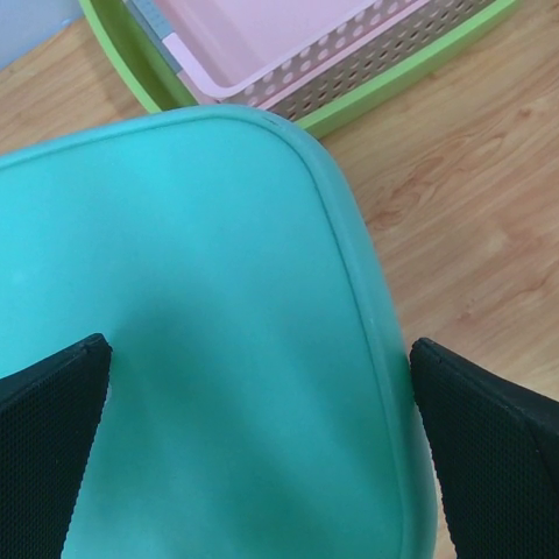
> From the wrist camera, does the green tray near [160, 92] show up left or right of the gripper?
left
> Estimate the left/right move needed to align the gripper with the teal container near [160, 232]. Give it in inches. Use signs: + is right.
-1.2
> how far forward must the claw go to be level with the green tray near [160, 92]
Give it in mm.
287
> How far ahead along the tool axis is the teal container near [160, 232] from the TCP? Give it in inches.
1.1
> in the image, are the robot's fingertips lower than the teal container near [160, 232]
yes
